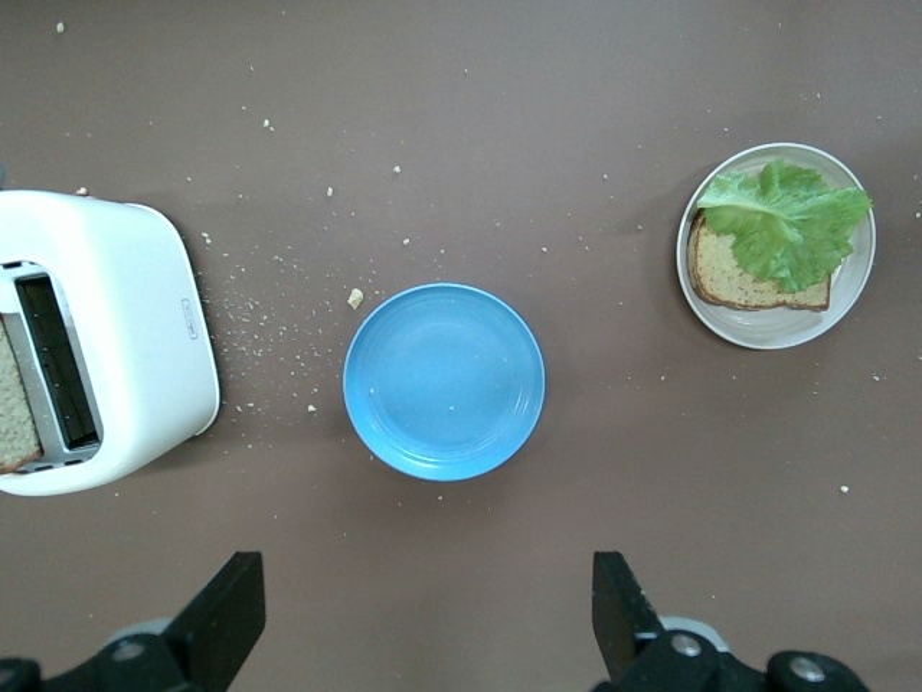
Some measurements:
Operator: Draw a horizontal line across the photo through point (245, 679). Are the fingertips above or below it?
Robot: Above.
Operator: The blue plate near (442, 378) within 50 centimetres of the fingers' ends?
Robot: Yes.
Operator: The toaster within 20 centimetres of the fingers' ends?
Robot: No.
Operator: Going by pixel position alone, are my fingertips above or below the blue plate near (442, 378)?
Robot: Below.
